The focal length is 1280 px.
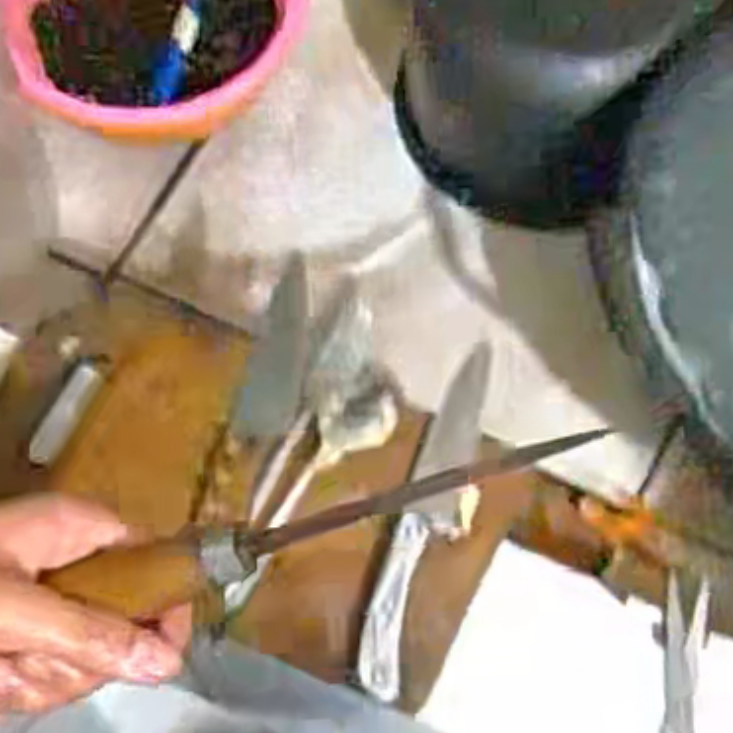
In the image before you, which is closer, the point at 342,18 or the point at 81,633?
the point at 81,633

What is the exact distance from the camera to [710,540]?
808 millimetres

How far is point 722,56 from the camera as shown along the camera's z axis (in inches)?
32.48

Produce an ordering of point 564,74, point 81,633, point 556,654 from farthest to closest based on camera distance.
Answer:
point 564,74 > point 556,654 > point 81,633

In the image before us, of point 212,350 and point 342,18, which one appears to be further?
point 342,18

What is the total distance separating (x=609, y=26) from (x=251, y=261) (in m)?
0.296

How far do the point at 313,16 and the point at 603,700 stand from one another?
23.60 inches

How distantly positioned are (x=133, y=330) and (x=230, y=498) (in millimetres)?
128

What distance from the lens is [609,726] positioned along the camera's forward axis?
61.7cm

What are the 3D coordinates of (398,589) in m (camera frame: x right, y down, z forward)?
(0.016, 0.112, 0.631)

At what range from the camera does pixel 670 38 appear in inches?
33.10

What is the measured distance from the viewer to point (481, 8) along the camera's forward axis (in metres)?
0.965

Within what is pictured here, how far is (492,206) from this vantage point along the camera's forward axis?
930 mm

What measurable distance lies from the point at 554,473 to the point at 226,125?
1.136 ft

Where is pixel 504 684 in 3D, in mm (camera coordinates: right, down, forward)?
(70, 161, 631)

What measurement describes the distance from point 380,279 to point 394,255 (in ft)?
0.064

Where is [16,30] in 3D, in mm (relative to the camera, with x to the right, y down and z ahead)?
(-257, -245, 980)

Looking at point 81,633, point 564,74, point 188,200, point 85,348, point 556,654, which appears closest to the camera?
point 81,633

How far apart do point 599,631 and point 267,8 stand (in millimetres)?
592

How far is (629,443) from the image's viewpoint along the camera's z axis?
0.840 meters

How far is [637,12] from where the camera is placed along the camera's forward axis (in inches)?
34.60

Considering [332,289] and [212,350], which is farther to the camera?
[332,289]

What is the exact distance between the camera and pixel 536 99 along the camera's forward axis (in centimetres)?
88.5
